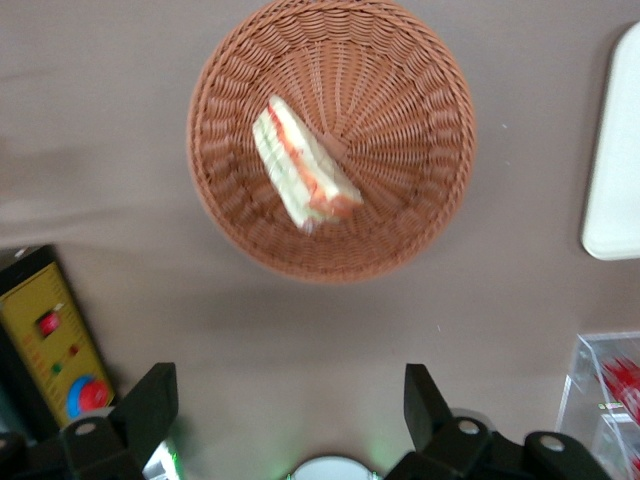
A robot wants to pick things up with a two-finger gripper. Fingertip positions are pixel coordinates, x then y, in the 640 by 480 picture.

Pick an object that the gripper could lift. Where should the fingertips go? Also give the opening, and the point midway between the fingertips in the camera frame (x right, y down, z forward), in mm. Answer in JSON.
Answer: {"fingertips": [[280, 219], [340, 156]], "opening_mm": 83, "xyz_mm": [-12, -52, 362]}

